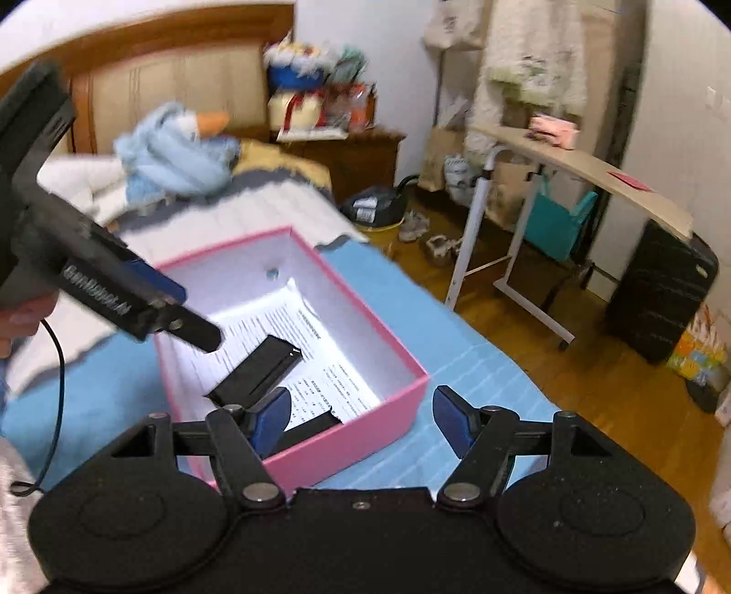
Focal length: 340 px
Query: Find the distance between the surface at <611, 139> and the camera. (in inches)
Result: Maybe 45.3 in.
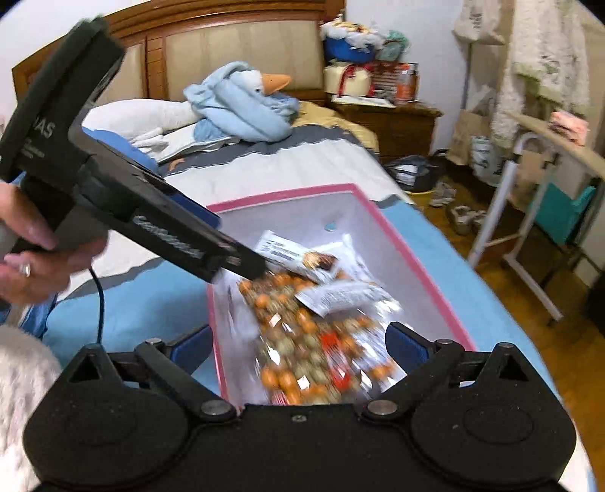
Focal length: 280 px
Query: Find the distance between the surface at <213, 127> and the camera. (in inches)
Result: Maybe 29.5 in.
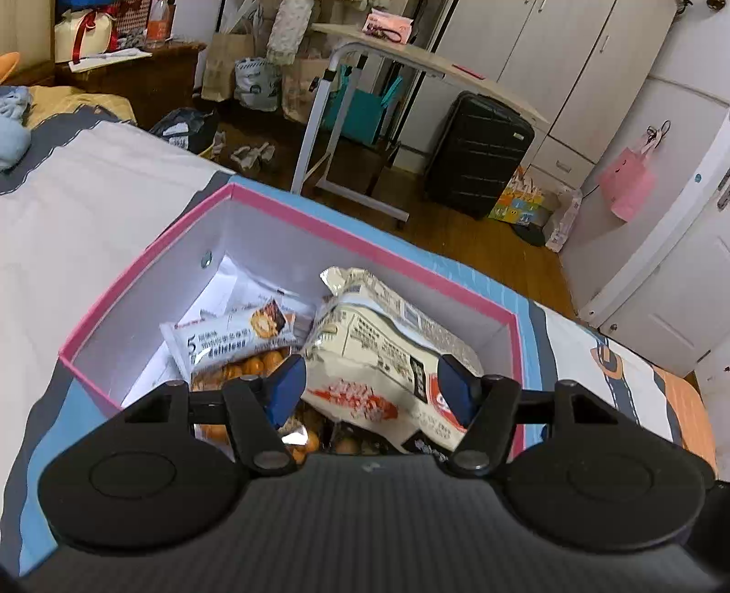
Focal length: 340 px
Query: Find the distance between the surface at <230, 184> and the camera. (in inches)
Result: Maybe 10.5 in.
